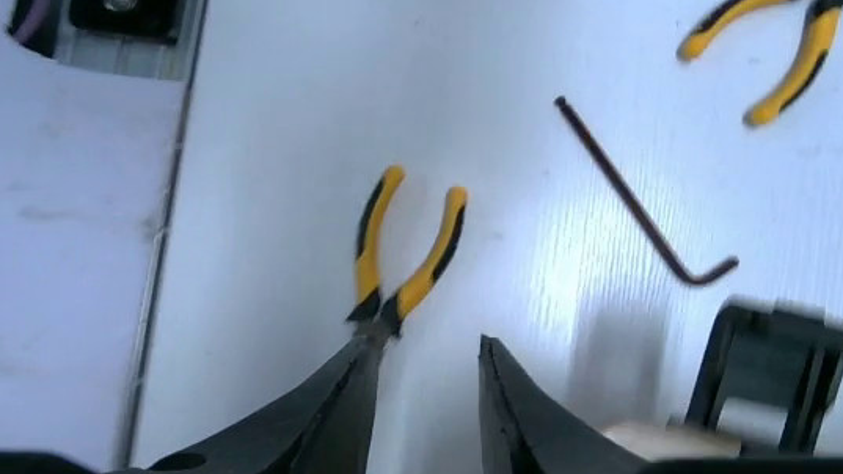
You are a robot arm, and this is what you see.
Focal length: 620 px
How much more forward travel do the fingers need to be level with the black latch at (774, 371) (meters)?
Approx. 0.04 meters
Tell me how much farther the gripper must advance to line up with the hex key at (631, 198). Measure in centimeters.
Approx. 19 centimeters
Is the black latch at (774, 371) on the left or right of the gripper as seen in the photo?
Right
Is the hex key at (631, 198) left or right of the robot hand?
Right
